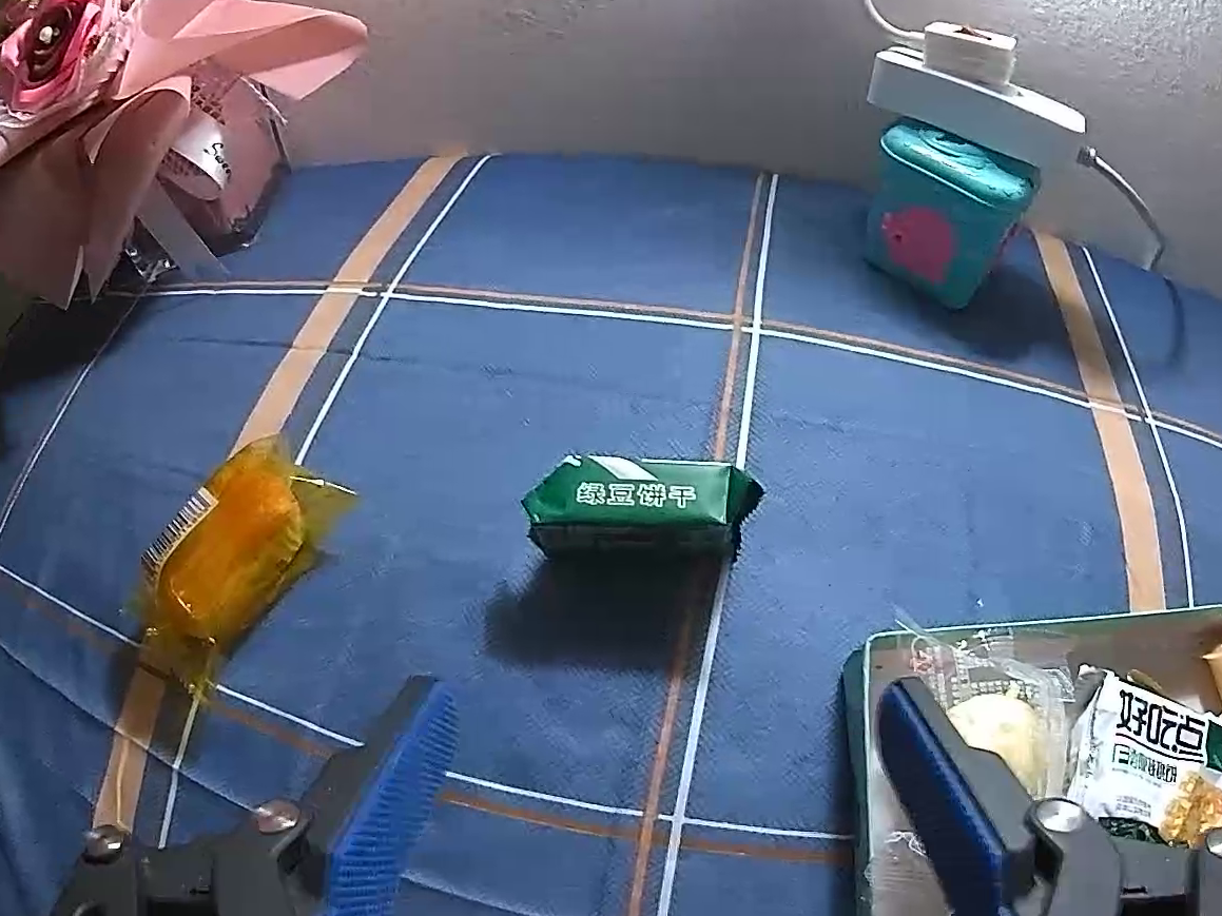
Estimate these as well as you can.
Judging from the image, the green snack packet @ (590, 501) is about 8.0 cm long.
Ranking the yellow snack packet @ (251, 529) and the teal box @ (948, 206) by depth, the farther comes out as the teal box.
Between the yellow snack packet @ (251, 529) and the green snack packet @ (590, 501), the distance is 13.7 cm.
